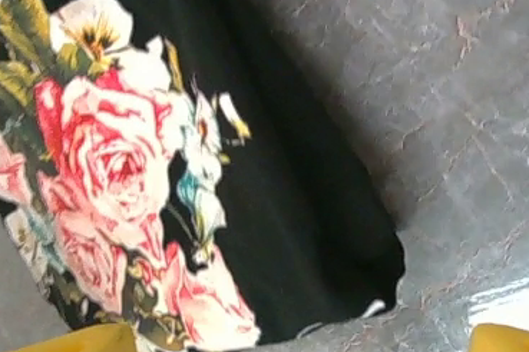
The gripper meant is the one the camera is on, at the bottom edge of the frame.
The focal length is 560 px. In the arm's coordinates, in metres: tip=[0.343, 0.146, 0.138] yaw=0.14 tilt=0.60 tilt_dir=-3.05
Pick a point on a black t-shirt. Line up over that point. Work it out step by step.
Black t-shirt: pixel (181, 195)
Going straight down, the gripper lands at: (508, 120)
Offset right in the picture ~ -0.111 m
Offset up in the picture ~ -0.045 m
Picture right, in the arm's axes = (cos(yaw), sin(yaw)) = (cos(0.14), sin(0.14)) = (0.990, 0.140)
Picture up, in the arm's axes = (-sin(yaw), cos(yaw)) = (-0.140, 0.990)
Move = offset right * picture right + offset up * picture up = -0.111 * (0.990, 0.140) + (-0.045) * (-0.140, 0.990) = (-0.104, -0.060) m
Target = tip + move = (0.343, 0.146) + (-0.104, -0.060) = (0.239, 0.086) m
Length of the move = sqrt((-0.104)**2 + (-0.060)**2) = 0.120 m
Lined up already (within 0.02 m)? 0.120 >= 0.02, so no
